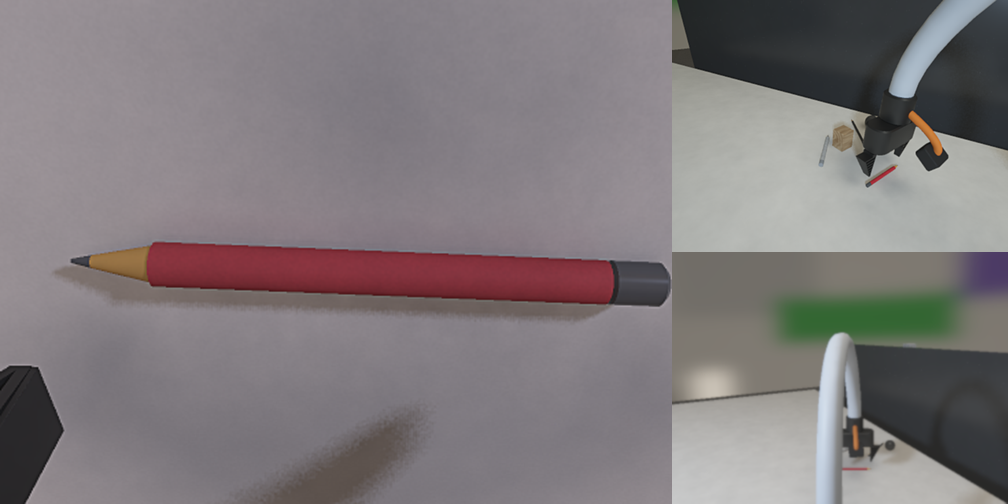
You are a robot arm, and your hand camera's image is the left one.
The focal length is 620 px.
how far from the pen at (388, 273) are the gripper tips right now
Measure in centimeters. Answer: 2.5
